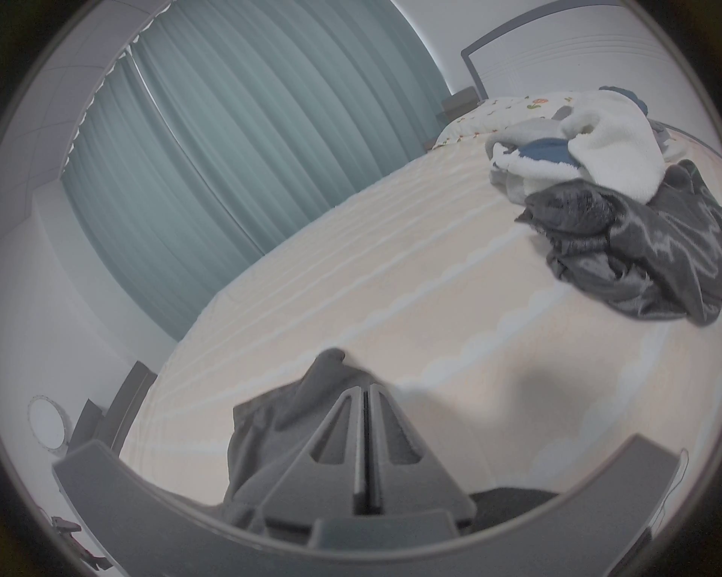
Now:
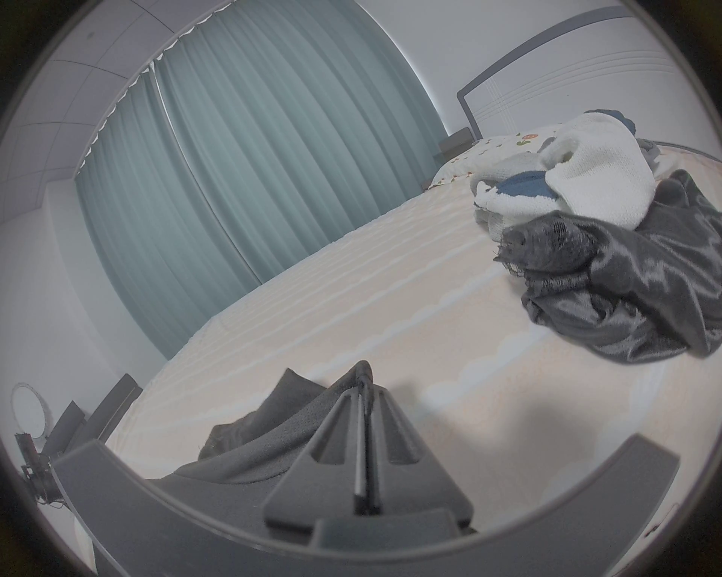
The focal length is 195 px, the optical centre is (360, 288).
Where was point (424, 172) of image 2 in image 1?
[426, 131]
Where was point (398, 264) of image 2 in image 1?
[415, 225]
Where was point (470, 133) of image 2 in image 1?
[475, 92]
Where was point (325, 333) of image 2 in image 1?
[350, 295]
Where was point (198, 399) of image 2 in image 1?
[222, 374]
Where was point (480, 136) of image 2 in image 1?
[485, 96]
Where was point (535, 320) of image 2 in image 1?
[559, 277]
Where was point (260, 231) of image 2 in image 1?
[258, 201]
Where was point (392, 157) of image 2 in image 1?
[392, 117]
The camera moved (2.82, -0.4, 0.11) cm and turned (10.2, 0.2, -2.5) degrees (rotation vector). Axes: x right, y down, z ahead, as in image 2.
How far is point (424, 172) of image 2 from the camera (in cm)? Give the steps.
In image 1: (426, 131)
Lens distortion: too large to triangulate
Depth by eye ≈ 123.8 cm
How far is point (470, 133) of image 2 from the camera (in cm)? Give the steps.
In image 1: (475, 92)
Lens distortion: too large to triangulate
Depth by eye ≈ 88.4 cm
